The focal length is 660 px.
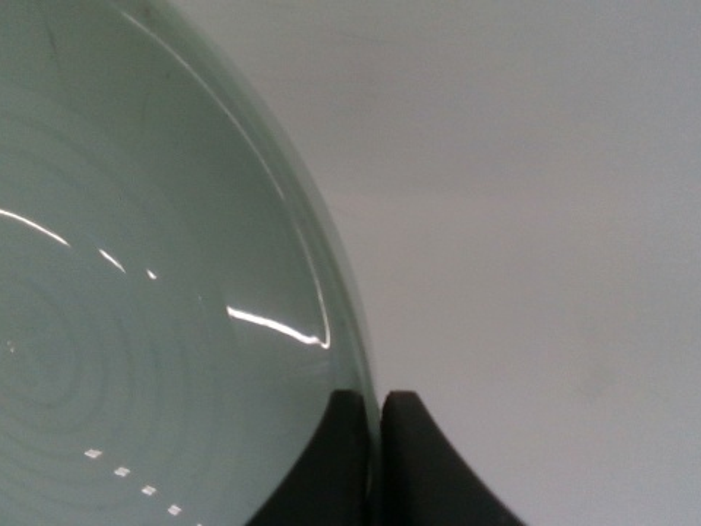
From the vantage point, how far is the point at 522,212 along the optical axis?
0.279 metres

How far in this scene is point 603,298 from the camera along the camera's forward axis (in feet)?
0.910

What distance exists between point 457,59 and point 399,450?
0.715 feet

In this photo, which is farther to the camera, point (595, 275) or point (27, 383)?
point (595, 275)

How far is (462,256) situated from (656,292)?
0.080 metres

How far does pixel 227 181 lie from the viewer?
0.131 meters

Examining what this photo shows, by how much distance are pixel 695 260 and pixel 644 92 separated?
0.071 metres

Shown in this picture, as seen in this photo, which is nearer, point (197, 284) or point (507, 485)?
point (197, 284)

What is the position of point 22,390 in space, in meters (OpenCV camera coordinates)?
(-0.074, 0.029, 0.149)

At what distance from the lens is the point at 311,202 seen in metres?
0.297

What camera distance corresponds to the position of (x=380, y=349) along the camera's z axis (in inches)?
11.36

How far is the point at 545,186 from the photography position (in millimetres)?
278

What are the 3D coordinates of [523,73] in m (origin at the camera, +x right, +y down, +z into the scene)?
(0.071, -0.078, 0.275)

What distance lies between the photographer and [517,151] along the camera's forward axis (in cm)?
27.8

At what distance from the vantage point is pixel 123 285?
0.454 feet

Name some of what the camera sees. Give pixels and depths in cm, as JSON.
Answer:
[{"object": "green bowl", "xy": [62, 292], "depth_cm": 14.2}]

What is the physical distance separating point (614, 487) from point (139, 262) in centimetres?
23.0
